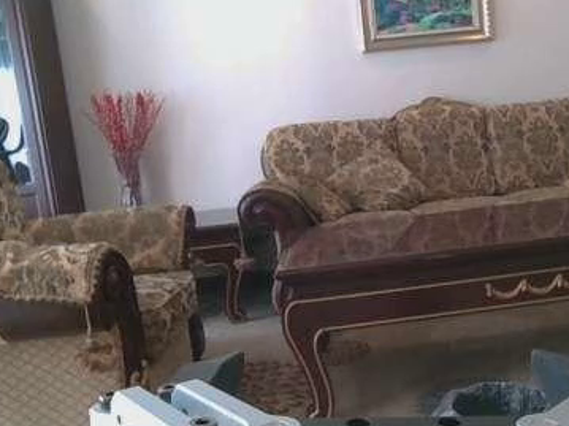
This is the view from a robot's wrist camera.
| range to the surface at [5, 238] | 2.2 m |
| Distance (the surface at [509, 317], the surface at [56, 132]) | 2.6 m |
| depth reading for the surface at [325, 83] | 3.8 m |
